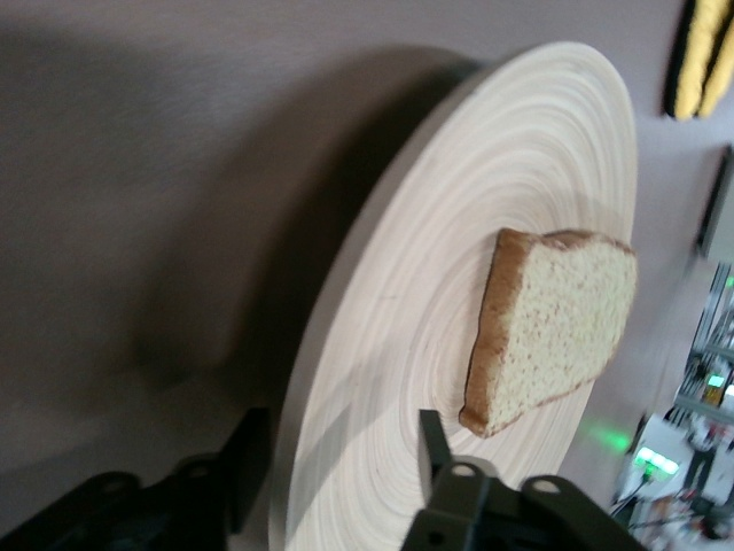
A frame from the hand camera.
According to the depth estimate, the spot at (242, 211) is 13.7cm from the camera.
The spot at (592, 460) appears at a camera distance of 70.9cm.
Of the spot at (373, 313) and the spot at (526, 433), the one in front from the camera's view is the spot at (373, 313).
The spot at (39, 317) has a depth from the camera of 10.5cm.
